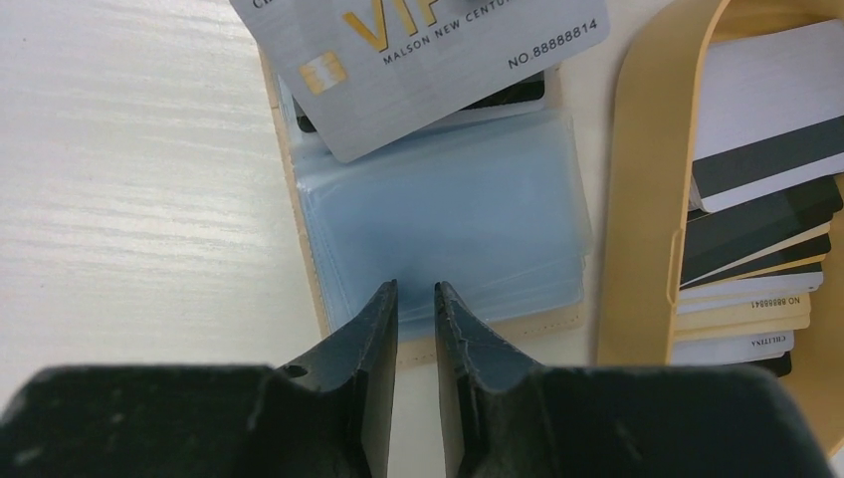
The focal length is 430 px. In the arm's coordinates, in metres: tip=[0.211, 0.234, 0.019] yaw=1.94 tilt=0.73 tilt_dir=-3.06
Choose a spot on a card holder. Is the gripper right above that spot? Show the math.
Card holder: pixel (438, 219)
Going straight down, the gripper lands at: (412, 286)
Offset right in the picture ≈ 0.009 m
Offset up in the picture ≈ 0.023 m
Picture right, in the arm's axes = (cos(yaw), sin(yaw)) = (cos(1.94), sin(1.94)) = (-0.361, 0.933)
Picture up, in the arm's axes = (-sin(yaw), cos(yaw)) = (-0.933, -0.361)
Move = offset right × picture right + offset up × picture up = 0.009 × (-0.361, 0.933) + 0.023 × (-0.933, -0.361) = (-0.025, 0.000) m
Goal = tip + move = (0.211, 0.234) + (-0.025, 0.000) = (0.186, 0.234) m
Distance to move = √((-0.025)² + 0.000²) = 0.025 m
Lined up (within 0.02 m)? 0.025 ≥ 0.02, so no
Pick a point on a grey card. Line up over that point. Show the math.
Grey card: pixel (448, 70)
Going straight down, the gripper lands at: (412, 286)
Offset right in the picture ≈ 0.005 m
Offset up in the picture ≈ 0.068 m
Picture right, in the arm's axes = (cos(yaw), sin(yaw)) = (cos(1.94), sin(1.94)) = (-0.361, 0.933)
Picture up, in the arm's axes = (-sin(yaw), cos(yaw)) = (-0.933, -0.361)
Move = offset right × picture right + offset up × picture up = 0.005 × (-0.361, 0.933) + 0.068 × (-0.933, -0.361) = (-0.065, -0.020) m
Goal = tip + move = (0.211, 0.234) + (-0.065, -0.020) = (0.146, 0.214) m
Distance to move = √((-0.065)² + (-0.020)²) = 0.068 m
Lined up before moving (within 0.02 m)? 0.068 ≥ 0.02, so no
